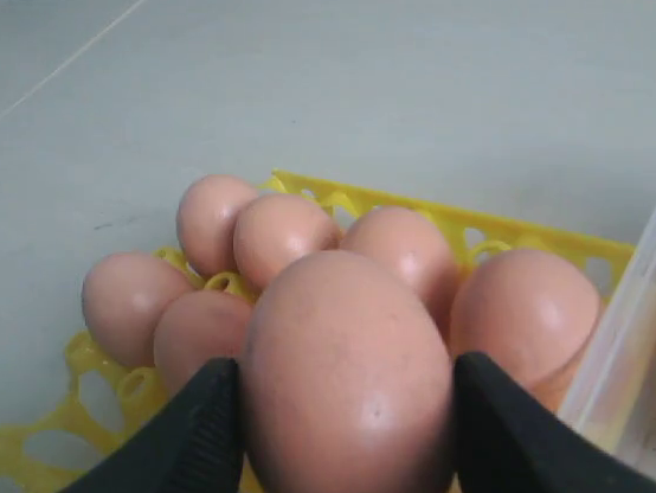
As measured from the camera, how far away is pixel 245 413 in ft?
0.357

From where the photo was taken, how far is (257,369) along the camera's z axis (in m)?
0.105

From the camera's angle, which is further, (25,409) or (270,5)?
(270,5)

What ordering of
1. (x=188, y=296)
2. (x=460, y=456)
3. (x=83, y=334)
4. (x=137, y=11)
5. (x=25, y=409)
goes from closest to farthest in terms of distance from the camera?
(x=460, y=456), (x=188, y=296), (x=83, y=334), (x=25, y=409), (x=137, y=11)

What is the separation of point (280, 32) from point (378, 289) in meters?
0.444

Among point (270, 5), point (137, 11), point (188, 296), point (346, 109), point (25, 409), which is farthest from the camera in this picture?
point (137, 11)

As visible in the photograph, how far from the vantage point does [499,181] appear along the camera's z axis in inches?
10.96

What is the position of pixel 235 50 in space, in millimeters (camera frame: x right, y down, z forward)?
(-83, -175, 520)

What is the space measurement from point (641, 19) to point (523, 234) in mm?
187

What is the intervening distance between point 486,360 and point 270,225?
10.5cm

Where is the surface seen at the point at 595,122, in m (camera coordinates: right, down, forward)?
(0.128, -0.059, 0.278)

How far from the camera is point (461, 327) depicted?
0.159m

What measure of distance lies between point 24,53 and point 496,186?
29.75 inches

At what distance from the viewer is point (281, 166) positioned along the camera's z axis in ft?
1.200

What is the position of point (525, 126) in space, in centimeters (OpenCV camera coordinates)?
(10.1, -6.2, 29.7)

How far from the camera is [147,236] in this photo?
14.80 inches

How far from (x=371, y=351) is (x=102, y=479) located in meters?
0.044

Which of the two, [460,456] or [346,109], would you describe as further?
[346,109]

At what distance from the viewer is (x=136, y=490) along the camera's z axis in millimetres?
74

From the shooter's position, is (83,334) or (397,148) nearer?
(83,334)

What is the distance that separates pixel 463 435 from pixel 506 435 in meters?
0.023

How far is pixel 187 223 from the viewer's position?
0.769 feet

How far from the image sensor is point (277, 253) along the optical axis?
19.7cm
